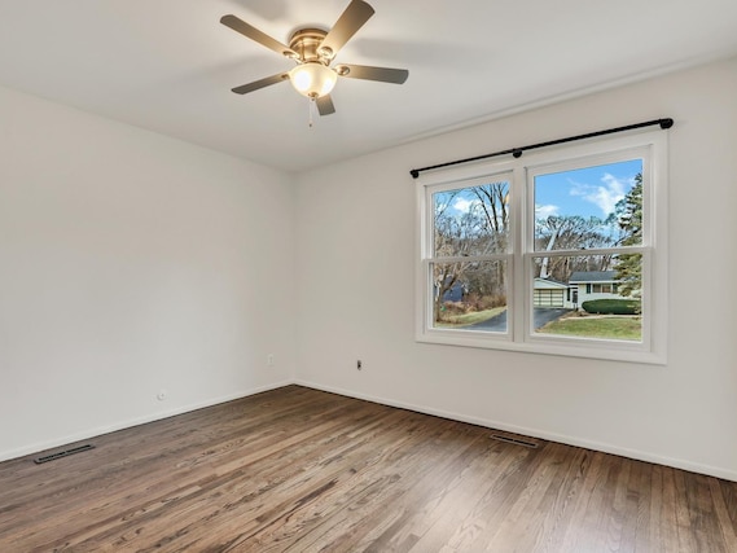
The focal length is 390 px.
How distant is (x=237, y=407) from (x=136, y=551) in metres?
2.15

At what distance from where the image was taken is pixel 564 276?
3197 millimetres

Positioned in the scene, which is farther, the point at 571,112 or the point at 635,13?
the point at 571,112

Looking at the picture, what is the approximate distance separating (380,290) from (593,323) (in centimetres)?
197

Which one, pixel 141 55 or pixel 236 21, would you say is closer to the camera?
pixel 236 21

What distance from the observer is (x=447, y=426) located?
3466mm

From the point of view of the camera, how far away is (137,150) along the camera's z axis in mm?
3492

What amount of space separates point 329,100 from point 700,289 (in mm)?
2682

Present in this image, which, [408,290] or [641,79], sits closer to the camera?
[641,79]

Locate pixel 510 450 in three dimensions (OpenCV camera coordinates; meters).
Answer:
(1.06, 1.30, 2.97)

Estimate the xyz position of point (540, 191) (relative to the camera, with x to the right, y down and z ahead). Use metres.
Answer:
(1.42, -0.71, 3.31)

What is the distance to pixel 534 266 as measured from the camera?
3325 mm

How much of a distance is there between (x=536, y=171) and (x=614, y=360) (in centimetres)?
158

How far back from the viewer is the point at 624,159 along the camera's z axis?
116 inches

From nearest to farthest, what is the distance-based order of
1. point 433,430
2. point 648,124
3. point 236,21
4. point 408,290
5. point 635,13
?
point 236,21
point 635,13
point 648,124
point 433,430
point 408,290

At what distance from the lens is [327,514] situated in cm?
213

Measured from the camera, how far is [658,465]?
8.89 feet

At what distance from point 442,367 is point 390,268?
3.65ft

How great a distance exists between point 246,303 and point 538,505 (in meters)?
3.32

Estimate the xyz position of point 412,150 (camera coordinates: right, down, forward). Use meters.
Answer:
(0.44, -1.25, 3.95)

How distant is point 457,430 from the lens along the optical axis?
3.37 metres

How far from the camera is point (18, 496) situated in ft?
7.46

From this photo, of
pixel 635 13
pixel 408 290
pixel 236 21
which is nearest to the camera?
pixel 236 21
